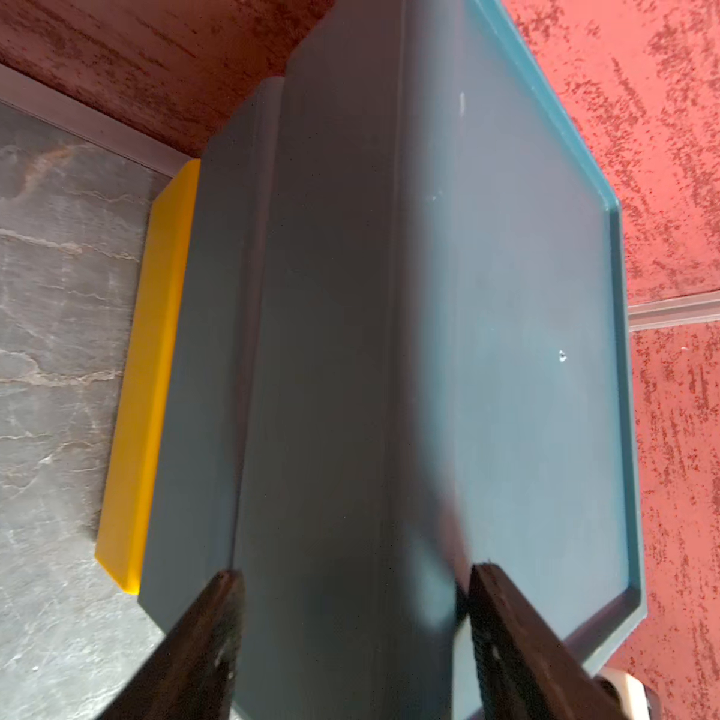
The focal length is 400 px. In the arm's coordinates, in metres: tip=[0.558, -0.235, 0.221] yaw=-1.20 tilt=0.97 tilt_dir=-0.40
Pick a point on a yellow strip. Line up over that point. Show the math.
Yellow strip: pixel (119, 553)
Spot straight below the gripper: (357, 585)
Gap right in the image ≈ -0.006 m
Gap up in the image ≈ -0.020 m (measured in the arm's xy plane; from this camera angle, the point appears above the landing spot)
Image right, in the arm's axes = (cos(yaw), sin(yaw)) = (cos(-1.20), sin(-1.20)) = (0.362, -0.932)
Image up, in the arm's axes = (-sin(yaw), cos(yaw)) = (0.932, 0.362)
Move = gap right · image right + gap up · image up = -0.006 · (0.362, -0.932) + (-0.020) · (0.932, 0.362) = (-0.021, -0.002) m
Target = tip + move = (0.558, -0.235) + (-0.021, -0.002) = (0.537, -0.237) m
Distance to move = √((-0.021)² + (-0.002)²) = 0.021 m
Already lined up (within 0.02 m)? 0.021 ≥ 0.02, so no
